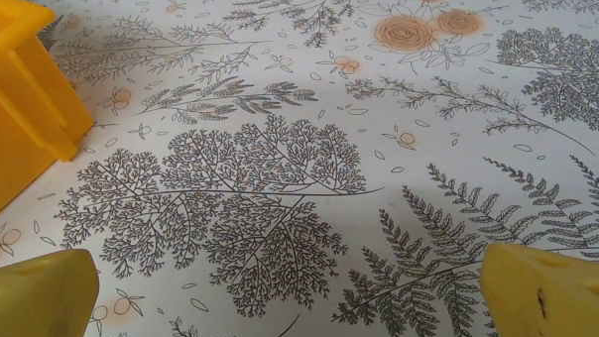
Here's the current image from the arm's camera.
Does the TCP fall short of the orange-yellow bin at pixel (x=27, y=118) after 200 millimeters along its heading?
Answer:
No.
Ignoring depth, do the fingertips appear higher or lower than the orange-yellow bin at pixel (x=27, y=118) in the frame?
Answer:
Lower.
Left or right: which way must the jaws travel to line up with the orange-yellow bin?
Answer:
Left.
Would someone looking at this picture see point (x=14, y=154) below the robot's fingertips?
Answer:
No.
